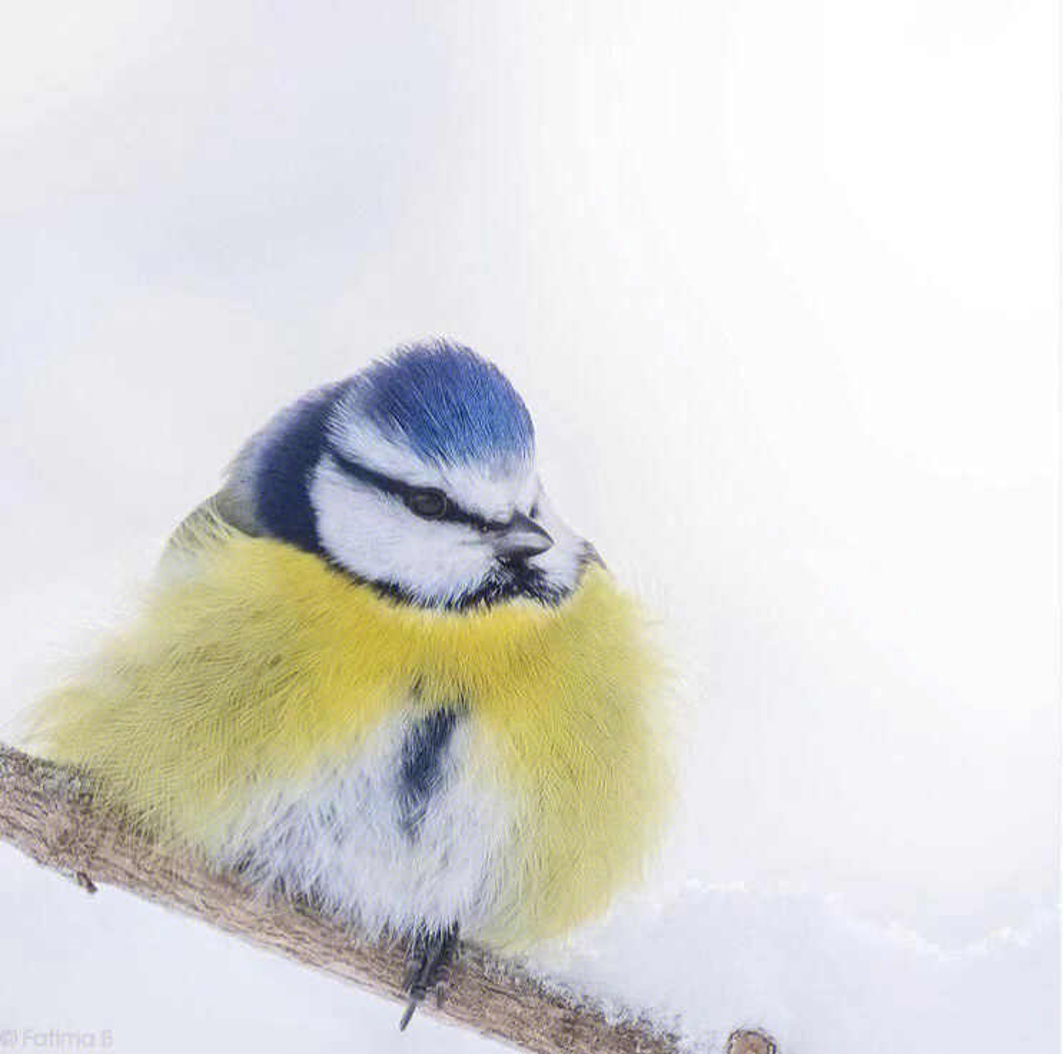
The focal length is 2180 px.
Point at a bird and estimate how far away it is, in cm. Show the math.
Position in the image: (388, 677)
Opposite edges: (239, 454), (560, 934)
Span in pixels = √((560 - 239)² + (934 - 454)²) = 577 px
Real span ≈ 6.4 cm
Depth = focal length × real span / span in pixels = 2180 × 6.4 / 577 = 24.2 cm
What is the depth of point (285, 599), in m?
0.241
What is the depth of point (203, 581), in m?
0.244
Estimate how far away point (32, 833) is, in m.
0.242
